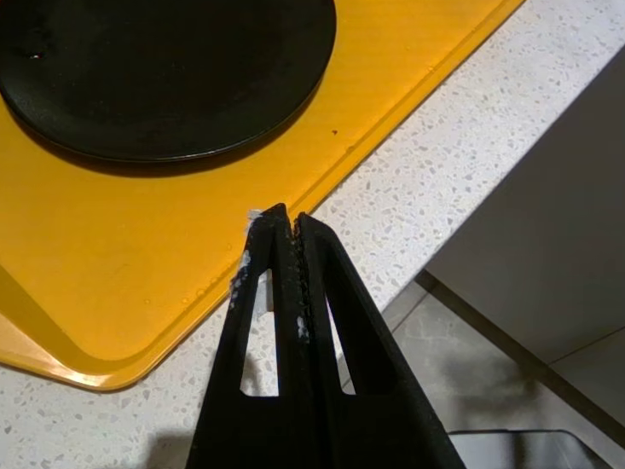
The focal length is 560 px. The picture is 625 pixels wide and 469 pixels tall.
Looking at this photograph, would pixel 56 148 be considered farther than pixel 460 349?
No

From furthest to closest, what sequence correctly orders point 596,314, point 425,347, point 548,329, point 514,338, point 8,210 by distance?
point 425,347
point 514,338
point 548,329
point 596,314
point 8,210

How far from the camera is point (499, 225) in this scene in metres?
0.909

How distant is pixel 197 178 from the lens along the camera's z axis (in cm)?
30.6

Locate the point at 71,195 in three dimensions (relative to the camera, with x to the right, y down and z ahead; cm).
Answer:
(-13.4, -2.2, 29.4)

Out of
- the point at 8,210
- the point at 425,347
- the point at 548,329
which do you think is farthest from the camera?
the point at 425,347

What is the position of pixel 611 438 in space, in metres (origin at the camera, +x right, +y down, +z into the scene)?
(0.560, 0.388, 1.124)

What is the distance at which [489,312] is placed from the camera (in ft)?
3.629

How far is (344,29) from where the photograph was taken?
0.365 metres

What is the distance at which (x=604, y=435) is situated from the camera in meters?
1.126

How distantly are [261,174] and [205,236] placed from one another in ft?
0.160

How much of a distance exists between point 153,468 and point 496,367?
105.1cm

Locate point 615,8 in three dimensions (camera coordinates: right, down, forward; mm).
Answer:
(197, -149, 400)

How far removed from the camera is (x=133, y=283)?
276 millimetres

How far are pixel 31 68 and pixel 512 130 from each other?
28.3cm

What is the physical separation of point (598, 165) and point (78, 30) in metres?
0.607

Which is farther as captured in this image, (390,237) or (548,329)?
(548,329)

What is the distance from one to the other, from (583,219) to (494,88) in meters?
0.494

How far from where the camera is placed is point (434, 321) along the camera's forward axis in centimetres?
122.3

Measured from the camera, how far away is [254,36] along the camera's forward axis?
1.123ft

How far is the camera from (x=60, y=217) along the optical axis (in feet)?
0.945

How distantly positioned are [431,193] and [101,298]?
185 mm

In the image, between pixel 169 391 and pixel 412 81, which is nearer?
pixel 169 391
